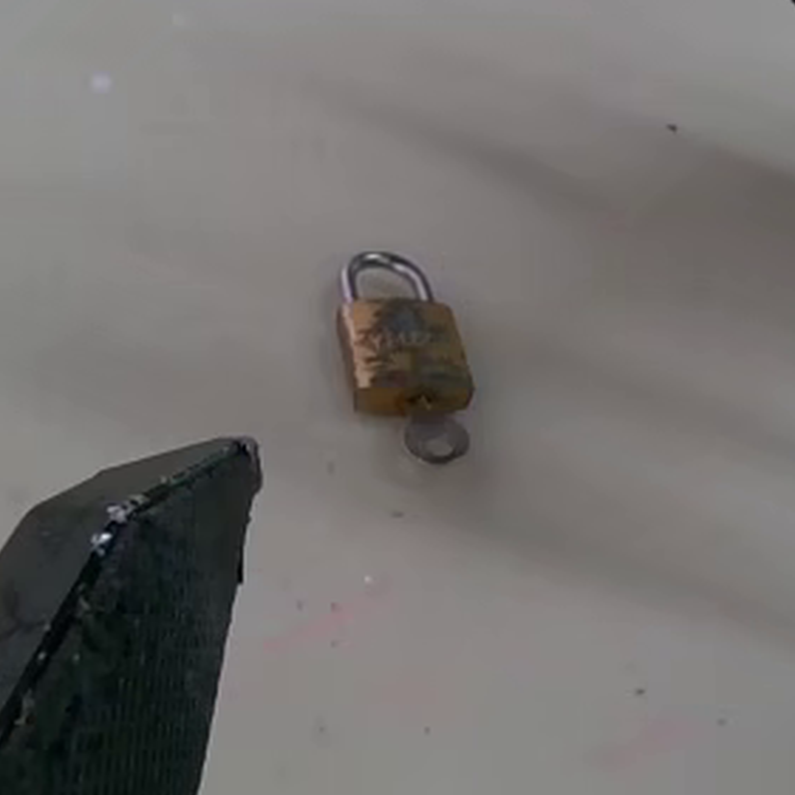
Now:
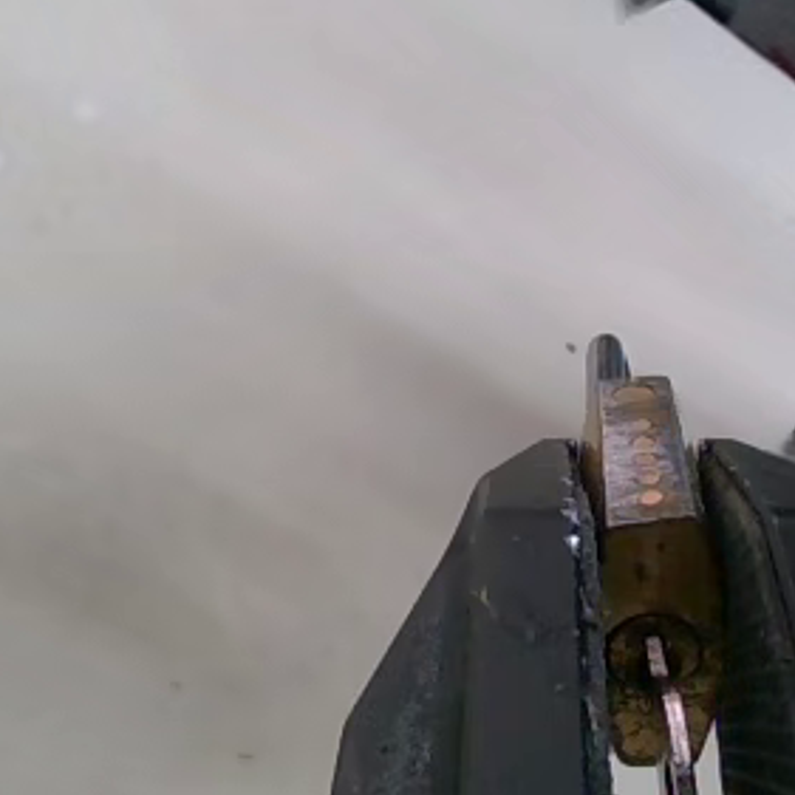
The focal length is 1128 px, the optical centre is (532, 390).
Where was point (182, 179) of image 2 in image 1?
[272, 57]
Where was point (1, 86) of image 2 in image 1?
[100, 16]
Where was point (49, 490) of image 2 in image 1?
[195, 334]
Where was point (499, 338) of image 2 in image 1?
[598, 132]
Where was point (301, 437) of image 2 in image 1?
[410, 253]
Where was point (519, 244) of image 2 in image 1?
[612, 42]
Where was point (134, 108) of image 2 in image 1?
[219, 6]
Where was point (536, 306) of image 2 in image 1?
[634, 96]
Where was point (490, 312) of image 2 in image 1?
[587, 110]
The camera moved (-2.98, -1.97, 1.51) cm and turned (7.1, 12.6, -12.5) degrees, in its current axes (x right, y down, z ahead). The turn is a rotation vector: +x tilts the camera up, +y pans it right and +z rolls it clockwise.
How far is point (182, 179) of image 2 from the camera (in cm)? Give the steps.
In image 1: (272, 57)
Lens distortion: small
Without the rotation = (272, 57) rotated by (-7.1, -12.6, 12.5) degrees = (77, 109)
Parallax in x = 77 - 182 = -105 px
Pixels from centre = 77 - 532 = -455 px
Depth = (focal length × move right - pixels from centre × move ahead) / parallax = (1128 × (-2.98) - (-455) × 1.51) / (-105) = (-3361.44 - (-687.05)) / (-105) = -2674.39 / (-105) = 25.5 cm
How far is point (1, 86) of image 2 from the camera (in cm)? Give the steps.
In image 1: (100, 16)
Lens distortion: small
Without the rotation = (100, 16) rotated by (-7.1, -12.6, 12.5) degrees = (-102, 17)
Parallax in x = -102 - 1 = -103 px
Pixels from centre = -102 - 532 = -634 px
Depth = (focal length × move right - pixels from centre × move ahead) / parallax = (1128 × (-2.98) - (-634) × 1.51) / (-103) = (-3361.44 - (-957.34)) / (-103) = -2404.1 / (-103) = 23.3 cm
